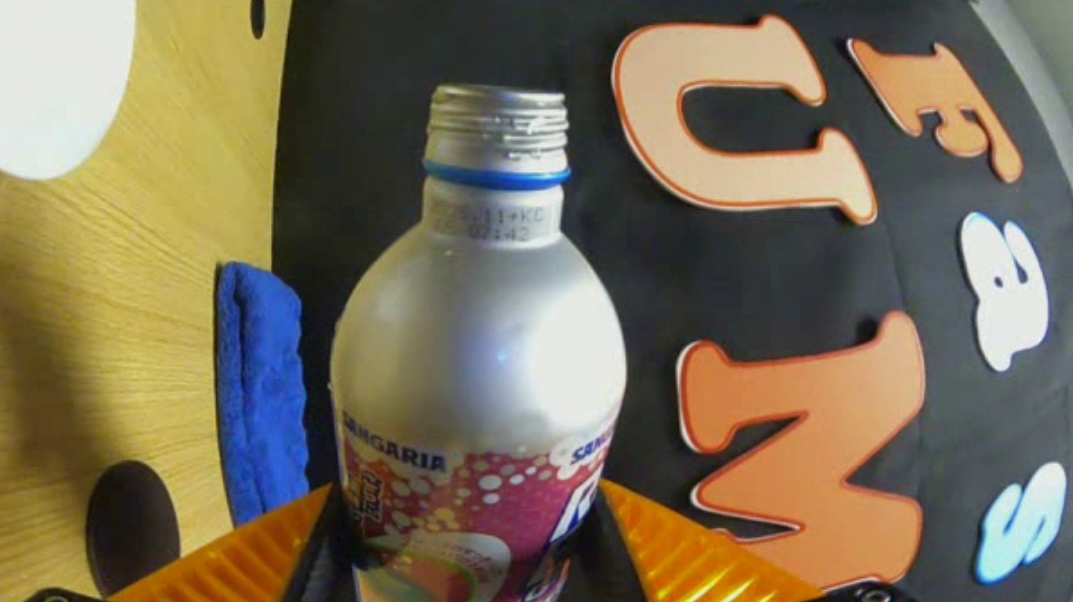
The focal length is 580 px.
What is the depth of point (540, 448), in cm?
9.2
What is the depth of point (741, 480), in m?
0.44
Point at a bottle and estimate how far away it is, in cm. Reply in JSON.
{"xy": [475, 367], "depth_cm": 9.0}
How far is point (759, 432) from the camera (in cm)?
45.4
